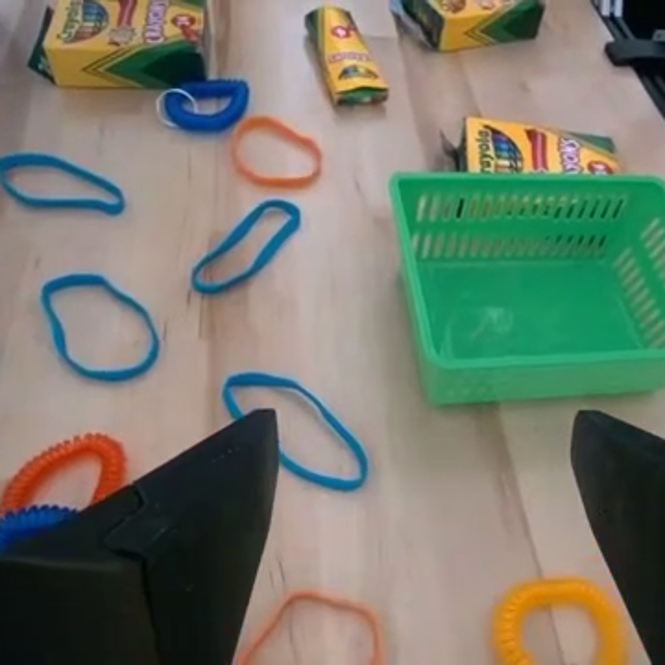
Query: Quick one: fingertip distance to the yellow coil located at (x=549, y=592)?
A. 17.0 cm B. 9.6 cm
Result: A
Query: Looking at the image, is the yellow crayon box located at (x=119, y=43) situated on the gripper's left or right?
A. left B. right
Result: A
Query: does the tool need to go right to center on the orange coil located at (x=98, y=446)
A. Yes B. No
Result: B
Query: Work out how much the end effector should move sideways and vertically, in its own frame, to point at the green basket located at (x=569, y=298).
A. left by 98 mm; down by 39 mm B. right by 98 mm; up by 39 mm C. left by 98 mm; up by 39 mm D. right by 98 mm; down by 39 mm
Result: D
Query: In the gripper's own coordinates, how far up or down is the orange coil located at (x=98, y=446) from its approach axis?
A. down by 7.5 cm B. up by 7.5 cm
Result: A
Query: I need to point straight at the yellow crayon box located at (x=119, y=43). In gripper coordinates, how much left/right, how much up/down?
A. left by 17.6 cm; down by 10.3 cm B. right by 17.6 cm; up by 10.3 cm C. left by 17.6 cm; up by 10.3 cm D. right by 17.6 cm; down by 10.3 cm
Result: C
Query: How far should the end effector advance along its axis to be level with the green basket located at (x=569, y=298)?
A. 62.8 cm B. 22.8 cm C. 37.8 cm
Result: B
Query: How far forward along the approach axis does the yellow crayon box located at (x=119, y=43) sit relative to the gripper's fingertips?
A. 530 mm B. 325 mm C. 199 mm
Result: B
